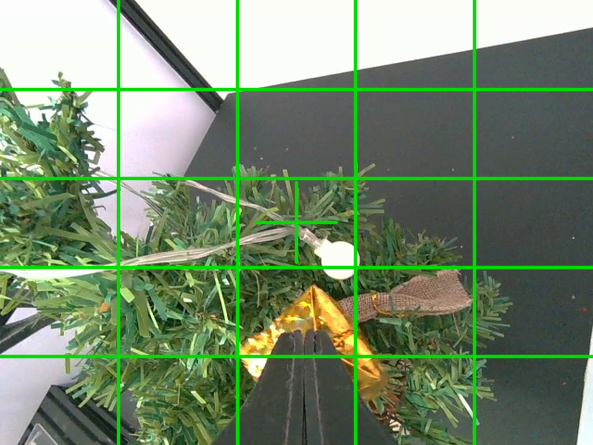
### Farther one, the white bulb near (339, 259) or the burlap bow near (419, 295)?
The burlap bow

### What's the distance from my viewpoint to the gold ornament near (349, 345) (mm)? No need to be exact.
Around 98 mm

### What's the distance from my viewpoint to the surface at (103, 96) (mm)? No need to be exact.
Around 732 mm

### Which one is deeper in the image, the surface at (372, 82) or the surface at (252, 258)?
The surface at (372, 82)

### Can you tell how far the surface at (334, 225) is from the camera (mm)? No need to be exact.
Around 160 mm

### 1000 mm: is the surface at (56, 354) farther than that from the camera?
No

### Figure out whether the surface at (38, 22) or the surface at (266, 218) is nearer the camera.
The surface at (266, 218)

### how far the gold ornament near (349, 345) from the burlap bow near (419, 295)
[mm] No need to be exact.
Around 112 mm

